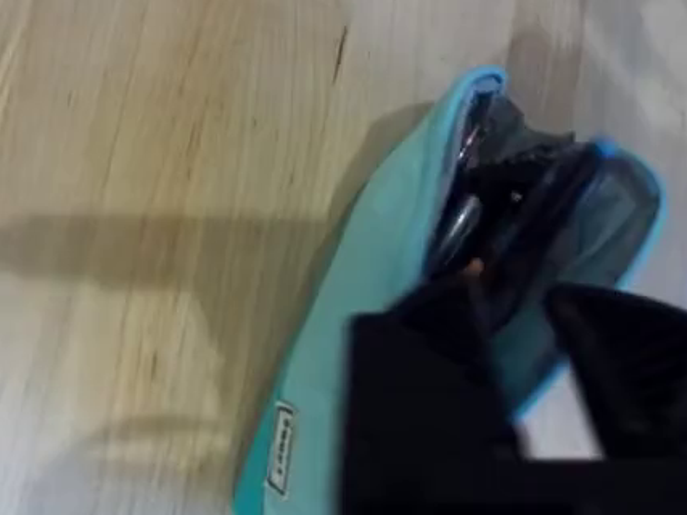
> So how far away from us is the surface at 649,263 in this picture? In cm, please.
~32.8 cm
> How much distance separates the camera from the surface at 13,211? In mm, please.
~258 mm
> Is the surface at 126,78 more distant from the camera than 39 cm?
no
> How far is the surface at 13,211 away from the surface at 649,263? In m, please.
~0.324 m
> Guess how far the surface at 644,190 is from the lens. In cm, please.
~22.4 cm
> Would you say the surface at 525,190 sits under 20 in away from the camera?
yes
